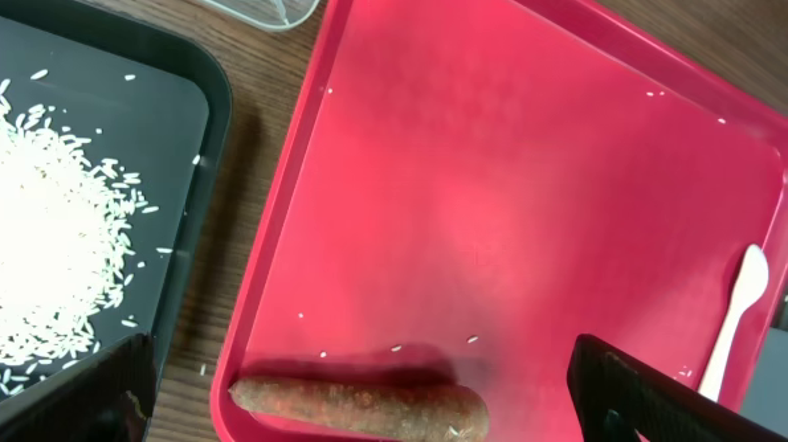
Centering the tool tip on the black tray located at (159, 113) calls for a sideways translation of 9.4 centimetres to the left.
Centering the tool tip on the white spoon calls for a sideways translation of 30.6 centimetres to the right.
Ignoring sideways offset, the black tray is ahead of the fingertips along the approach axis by 12.4 centimetres.
